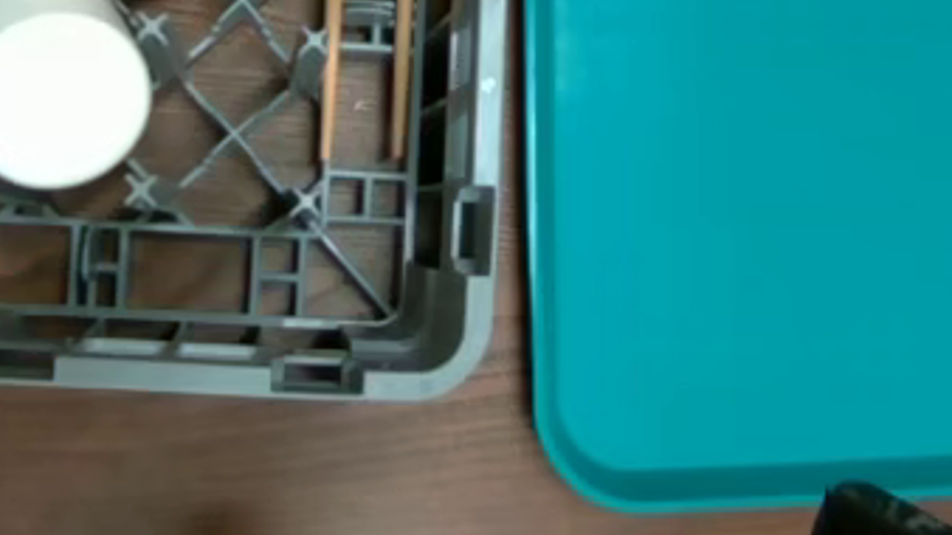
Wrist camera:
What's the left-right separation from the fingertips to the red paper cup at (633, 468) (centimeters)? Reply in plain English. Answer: I don't see any red paper cup in this image.
Find the small white cup and give the pixel. Answer: (23, 52)
